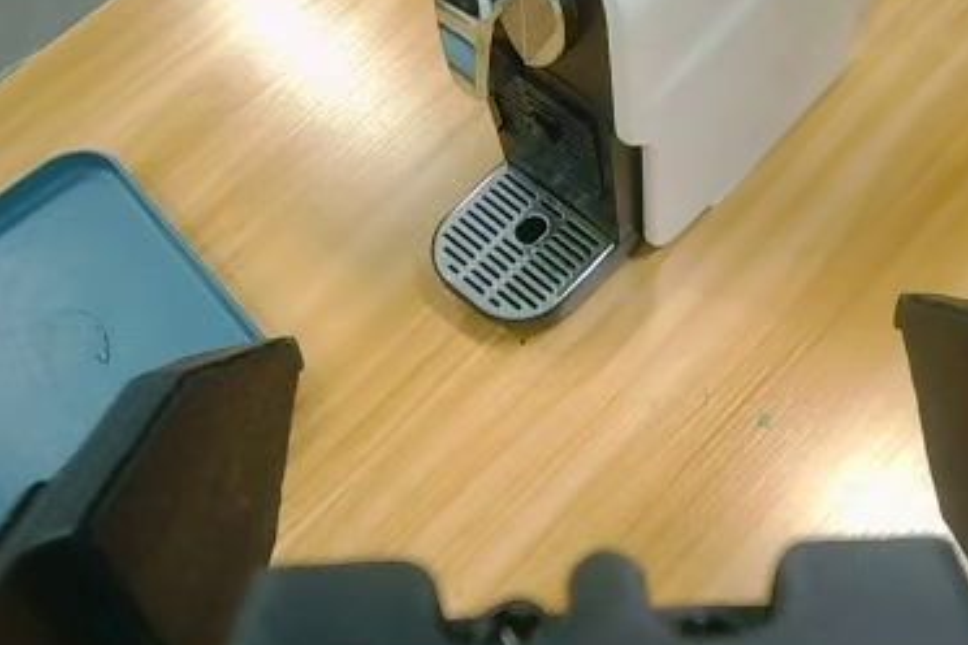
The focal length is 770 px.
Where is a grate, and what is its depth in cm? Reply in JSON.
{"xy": [516, 253], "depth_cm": 40.6}
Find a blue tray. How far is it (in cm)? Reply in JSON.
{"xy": [66, 287], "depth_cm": 44.2}
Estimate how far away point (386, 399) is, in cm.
40.8
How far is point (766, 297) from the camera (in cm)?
41.4
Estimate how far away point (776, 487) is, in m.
0.38
